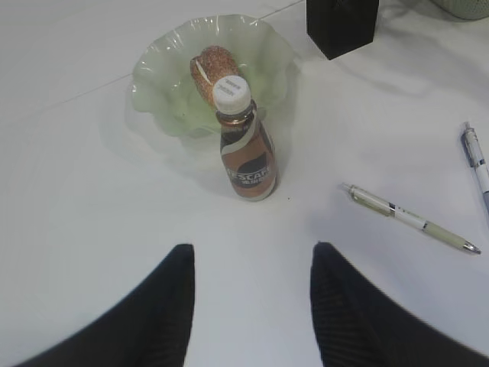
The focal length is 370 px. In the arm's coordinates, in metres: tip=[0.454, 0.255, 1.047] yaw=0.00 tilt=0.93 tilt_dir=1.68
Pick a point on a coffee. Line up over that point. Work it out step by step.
Coffee: at (246, 154)
Spot straight below the gripper: (290, 361)
Gap right in the picture ≈ -0.029 m
Gap up in the picture ≈ 0.169 m
Picture right, in the arm's axes = (cos(yaw), sin(yaw)) = (cos(0.00), sin(0.00)) = (1.000, 0.000)
Picture up, in the arm's axes = (-sin(yaw), cos(yaw)) = (0.000, 1.000)
Move = gap right · picture right + gap up · picture up = -0.029 · (1.000, 0.000) + 0.169 · (0.000, 1.000) = (-0.029, 0.169) m
Goal = tip + move = (0.454, 0.255) + (-0.029, 0.169) = (0.425, 0.424) m
Length of the move = √((-0.029)² + 0.169²) = 0.171 m
Lined up already (within 0.02 m)? 0.171 ≥ 0.02, so no
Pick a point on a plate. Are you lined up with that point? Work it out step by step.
Plate: at (164, 99)
Spot straight below the gripper: (290, 361)
Gap right in the picture ≈ -0.156 m
Gap up in the picture ≈ 0.323 m
Picture right, in the arm's axes = (cos(yaw), sin(yaw)) = (cos(0.00), sin(0.00)) = (1.000, 0.000)
Picture up, in the arm's axes = (-sin(yaw), cos(yaw)) = (0.000, 1.000)
Move = gap right · picture right + gap up · picture up = -0.156 · (1.000, 0.000) + 0.323 · (0.000, 1.000) = (-0.156, 0.323) m
Goal = tip + move = (0.454, 0.255) + (-0.156, 0.323) = (0.298, 0.578) m
Length of the move = √((-0.156)² + 0.323²) = 0.359 m
Lined up (within 0.02 m)? 0.359 ≥ 0.02, so no
